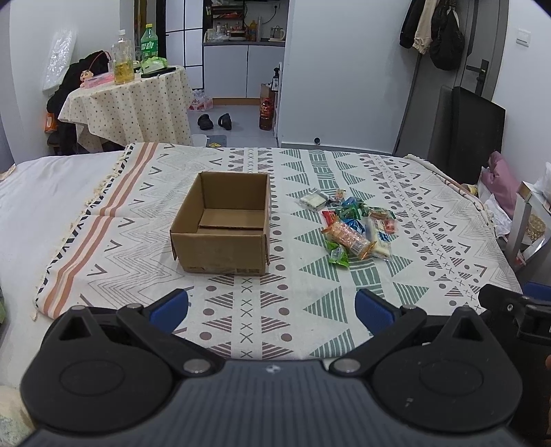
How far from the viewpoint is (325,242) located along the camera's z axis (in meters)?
0.530

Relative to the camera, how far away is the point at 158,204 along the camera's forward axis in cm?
61.1

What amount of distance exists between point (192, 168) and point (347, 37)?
1.428 metres

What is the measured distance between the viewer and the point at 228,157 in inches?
31.76

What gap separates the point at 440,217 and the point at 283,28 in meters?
3.011

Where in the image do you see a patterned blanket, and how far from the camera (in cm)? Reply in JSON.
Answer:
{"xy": [310, 303], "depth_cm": 42.2}

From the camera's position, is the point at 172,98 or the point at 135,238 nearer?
the point at 135,238

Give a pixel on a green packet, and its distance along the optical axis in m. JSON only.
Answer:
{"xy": [338, 256], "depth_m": 0.471}

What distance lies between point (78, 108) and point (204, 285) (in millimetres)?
918

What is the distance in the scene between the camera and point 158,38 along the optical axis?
93.79 inches

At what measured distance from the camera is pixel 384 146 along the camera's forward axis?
1.857 metres

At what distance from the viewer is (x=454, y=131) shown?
769mm

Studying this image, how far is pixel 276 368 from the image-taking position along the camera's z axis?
5.9cm

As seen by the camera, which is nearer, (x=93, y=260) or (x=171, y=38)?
(x=93, y=260)

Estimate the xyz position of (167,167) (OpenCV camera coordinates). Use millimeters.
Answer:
(-331, -197, 751)

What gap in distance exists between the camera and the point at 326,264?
0.485 m

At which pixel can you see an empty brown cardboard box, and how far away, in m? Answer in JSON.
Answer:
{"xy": [224, 224], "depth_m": 0.550}

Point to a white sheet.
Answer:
(45, 206)

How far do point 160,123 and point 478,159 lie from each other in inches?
52.48

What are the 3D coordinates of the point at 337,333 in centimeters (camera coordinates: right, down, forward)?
(10.6, 16.7, 38.0)

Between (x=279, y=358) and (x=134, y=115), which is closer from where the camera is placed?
(x=279, y=358)
